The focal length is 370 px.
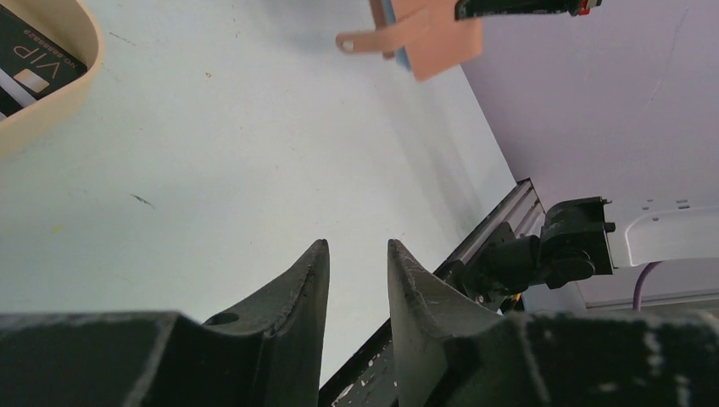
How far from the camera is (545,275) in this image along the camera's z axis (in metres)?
0.420

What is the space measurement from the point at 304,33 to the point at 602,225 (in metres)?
0.372

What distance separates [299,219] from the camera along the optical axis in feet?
0.977

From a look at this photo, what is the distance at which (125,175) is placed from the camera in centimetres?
21.6

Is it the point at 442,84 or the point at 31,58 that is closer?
the point at 31,58

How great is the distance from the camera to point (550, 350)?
0.032 metres

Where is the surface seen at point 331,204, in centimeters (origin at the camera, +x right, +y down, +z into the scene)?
(-2.7, 0.0, 32.8)

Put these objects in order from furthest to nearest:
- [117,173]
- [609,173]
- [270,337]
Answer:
[609,173], [117,173], [270,337]

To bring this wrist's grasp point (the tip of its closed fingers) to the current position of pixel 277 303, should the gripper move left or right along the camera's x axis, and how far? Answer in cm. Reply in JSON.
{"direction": "left", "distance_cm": 1.8}

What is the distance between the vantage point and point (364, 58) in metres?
0.448

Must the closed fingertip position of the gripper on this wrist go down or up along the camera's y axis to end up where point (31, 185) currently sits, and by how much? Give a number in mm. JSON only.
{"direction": "up", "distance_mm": 28}

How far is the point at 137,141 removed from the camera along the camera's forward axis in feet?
0.746

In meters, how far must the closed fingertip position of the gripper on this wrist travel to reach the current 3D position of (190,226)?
0.137

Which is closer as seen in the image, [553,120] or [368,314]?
[368,314]

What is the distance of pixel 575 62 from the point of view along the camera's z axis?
62.5 cm

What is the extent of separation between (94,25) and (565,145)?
2.345ft

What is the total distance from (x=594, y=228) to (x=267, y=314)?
1.323 ft

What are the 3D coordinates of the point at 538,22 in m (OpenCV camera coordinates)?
(0.313, -0.322, 0.637)

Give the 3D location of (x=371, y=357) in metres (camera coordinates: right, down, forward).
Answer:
(0.009, 0.127, 0.304)

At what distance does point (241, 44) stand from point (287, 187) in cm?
13.2

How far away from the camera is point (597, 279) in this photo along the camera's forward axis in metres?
0.719

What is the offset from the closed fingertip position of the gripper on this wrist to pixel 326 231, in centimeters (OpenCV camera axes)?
(-2.8, 0.5, 16.5)

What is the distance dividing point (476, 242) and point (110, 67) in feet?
1.421

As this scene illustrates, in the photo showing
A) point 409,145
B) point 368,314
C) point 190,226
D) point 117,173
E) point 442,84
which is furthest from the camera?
point 442,84

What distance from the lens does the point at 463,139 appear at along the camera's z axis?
22.66 inches

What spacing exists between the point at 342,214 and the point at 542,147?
1.750 feet

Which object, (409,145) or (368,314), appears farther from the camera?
(409,145)
